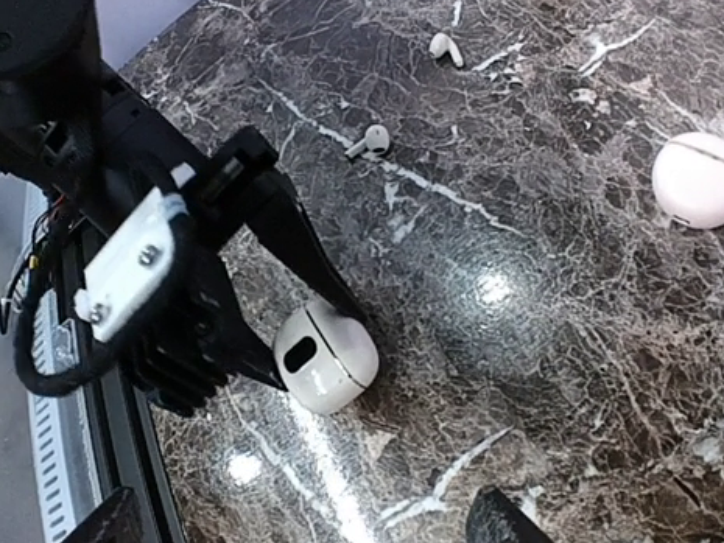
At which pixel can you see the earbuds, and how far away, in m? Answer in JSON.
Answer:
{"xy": [365, 143], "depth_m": 0.335}

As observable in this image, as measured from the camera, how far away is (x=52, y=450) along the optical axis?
33.4cm

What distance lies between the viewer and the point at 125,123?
0.633 feet

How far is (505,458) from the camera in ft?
0.719

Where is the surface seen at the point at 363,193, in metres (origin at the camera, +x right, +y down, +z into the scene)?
(0.001, -0.047, 0.323)

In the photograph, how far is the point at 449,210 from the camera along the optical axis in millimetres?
290

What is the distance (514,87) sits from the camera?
0.309 m

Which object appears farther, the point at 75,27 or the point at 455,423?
the point at 455,423

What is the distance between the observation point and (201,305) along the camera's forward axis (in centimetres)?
13.4

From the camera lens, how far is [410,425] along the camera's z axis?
0.805 feet

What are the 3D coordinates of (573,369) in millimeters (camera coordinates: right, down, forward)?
(95, 44, 224)

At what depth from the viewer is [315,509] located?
0.800ft

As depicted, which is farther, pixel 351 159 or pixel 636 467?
pixel 351 159

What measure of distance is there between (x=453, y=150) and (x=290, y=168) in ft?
0.384

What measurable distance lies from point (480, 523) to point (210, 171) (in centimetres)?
15.4

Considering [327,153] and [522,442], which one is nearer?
[522,442]

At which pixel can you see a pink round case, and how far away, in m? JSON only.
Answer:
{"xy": [702, 176], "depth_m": 0.213}

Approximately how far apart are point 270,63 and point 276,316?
0.249 meters

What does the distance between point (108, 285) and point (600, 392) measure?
198 mm
